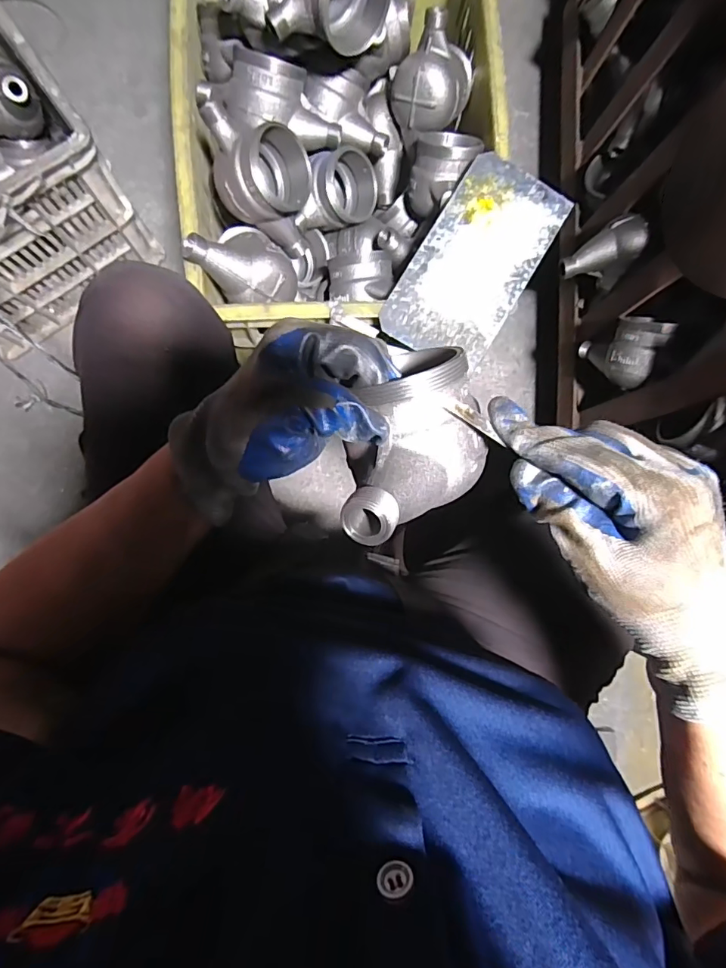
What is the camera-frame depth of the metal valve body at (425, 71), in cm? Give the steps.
Edges: (431, 8), (431, 132)
Physical span parallel to the image plane ≈ 14.9 cm
Span in pixels = 132 − 8 = 124 px
Focal length ≈ 470 px
Depth = focal length × physical span / span in pixels = 470 × 14.9 / 124 = 56.5 cm
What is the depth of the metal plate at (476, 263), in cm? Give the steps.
Edges: (521, 168), (410, 349)
Physical span parallel to the image plane ≈ 23.2 cm
Span in pixels = √((521 − 410)² + (349 − 168)²) = 212 px
Depth = focal length × physical span / span in pixels = 470 × 23.2 / 212 = 51.4 cm
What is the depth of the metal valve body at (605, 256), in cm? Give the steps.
Edges: (565, 279), (642, 217)
Physical span parallel to the image plane ≈ 12.8 cm
Span in pixels = √((642 − 565)² + (279 − 217)²) = 99 px
Depth = focal length × physical span / span in pixels = 470 × 12.8 / 99 = 60.8 cm
